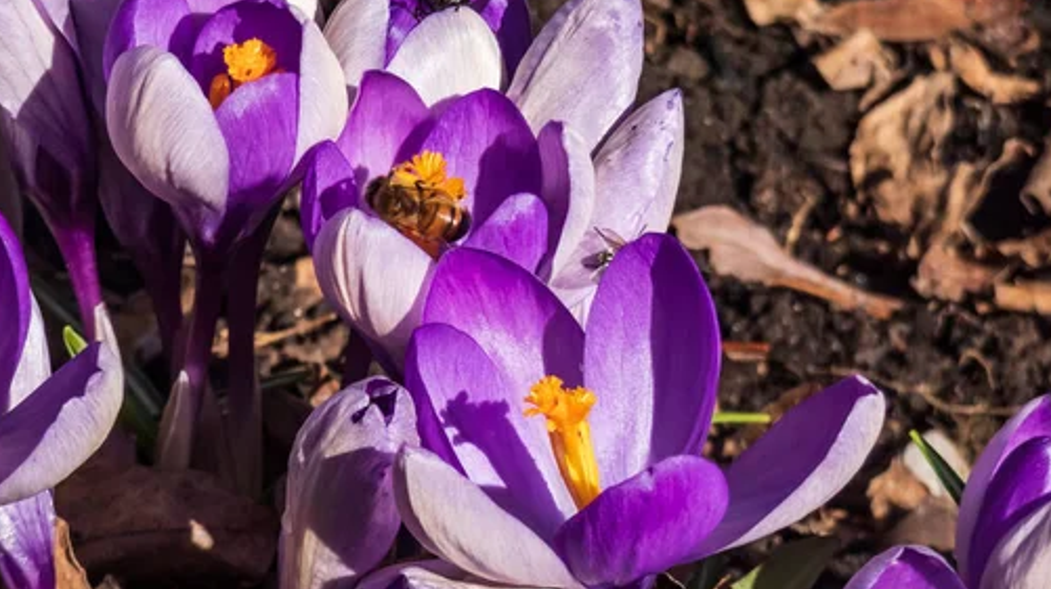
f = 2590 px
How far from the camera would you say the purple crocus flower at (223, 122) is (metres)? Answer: 0.335
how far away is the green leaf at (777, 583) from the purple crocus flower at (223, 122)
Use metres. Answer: 0.125
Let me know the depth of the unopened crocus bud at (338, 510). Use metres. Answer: 0.328
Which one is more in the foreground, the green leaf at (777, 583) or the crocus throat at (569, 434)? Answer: crocus throat
